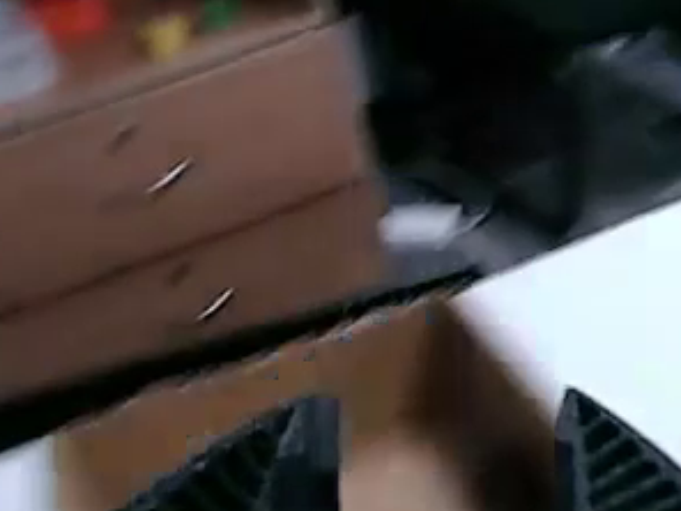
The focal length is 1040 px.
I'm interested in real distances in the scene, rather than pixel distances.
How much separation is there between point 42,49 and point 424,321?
2.990ft

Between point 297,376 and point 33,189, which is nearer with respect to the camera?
point 297,376

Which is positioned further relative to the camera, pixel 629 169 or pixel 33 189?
pixel 629 169

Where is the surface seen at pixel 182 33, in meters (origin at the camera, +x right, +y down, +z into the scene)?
(-0.188, -0.266, 1.254)

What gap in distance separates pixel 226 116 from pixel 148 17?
23.5cm

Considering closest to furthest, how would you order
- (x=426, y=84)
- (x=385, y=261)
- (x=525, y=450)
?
1. (x=525, y=450)
2. (x=385, y=261)
3. (x=426, y=84)

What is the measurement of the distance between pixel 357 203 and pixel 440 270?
59.3 centimetres

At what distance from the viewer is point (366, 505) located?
361 mm

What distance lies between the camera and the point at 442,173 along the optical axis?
2199mm

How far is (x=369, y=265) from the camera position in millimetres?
1380

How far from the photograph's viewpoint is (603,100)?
2.39m

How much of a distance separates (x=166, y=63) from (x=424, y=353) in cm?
86.6

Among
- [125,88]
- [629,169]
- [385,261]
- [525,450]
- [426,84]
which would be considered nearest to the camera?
[525,450]

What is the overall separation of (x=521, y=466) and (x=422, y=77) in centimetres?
198.4

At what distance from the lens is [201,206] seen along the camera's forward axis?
4.082 feet

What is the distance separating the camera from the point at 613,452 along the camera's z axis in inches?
4.59

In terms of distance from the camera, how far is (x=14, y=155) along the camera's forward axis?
113.8cm

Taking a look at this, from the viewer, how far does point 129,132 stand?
1.17m

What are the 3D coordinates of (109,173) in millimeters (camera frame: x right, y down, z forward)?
(-260, -92, 1183)

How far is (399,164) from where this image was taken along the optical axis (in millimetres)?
2280

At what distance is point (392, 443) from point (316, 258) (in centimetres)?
96.4

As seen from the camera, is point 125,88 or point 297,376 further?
point 125,88

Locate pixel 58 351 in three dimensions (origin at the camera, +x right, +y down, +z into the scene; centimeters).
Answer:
(-34.1, 11.6, 127.7)
